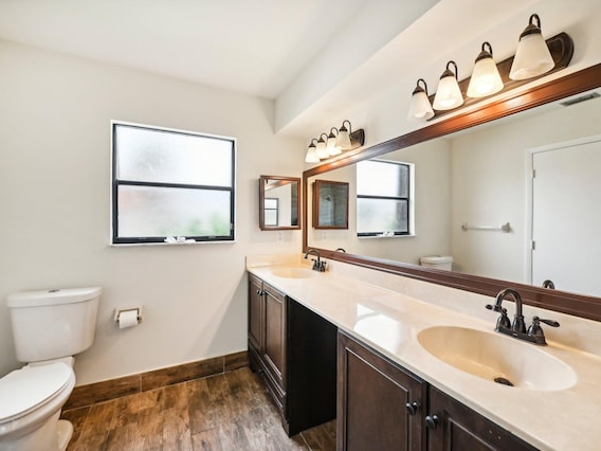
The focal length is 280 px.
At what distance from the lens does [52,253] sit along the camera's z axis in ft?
6.70

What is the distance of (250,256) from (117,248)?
103 centimetres

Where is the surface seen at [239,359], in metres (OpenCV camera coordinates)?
(-0.55, 1.24, 2.59)

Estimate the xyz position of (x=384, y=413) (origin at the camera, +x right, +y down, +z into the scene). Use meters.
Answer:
(0.32, 0.71, 1.03)

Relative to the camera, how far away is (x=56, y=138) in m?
2.05

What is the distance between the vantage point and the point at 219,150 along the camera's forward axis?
2.59 m

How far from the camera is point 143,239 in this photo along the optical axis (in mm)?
2301

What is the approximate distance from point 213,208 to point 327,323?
1.44 m

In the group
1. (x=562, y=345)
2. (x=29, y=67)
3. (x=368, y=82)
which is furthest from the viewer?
(x=29, y=67)

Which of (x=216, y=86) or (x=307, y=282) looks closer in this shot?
(x=307, y=282)

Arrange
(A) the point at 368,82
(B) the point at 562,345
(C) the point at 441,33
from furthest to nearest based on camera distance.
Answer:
(A) the point at 368,82 → (C) the point at 441,33 → (B) the point at 562,345

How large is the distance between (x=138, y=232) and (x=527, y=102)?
2.61 metres

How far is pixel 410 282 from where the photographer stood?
1629 mm

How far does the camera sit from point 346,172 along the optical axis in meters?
2.25

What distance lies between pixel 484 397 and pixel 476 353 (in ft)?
1.63

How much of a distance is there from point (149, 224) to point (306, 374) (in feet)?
5.54

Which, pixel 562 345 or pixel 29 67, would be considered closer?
pixel 562 345

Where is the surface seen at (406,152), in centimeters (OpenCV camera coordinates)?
(67, -45, 170)

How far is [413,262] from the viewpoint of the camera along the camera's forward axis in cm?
165

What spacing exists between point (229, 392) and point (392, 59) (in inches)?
101

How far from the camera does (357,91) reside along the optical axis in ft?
5.95

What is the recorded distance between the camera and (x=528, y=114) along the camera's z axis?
1.10m
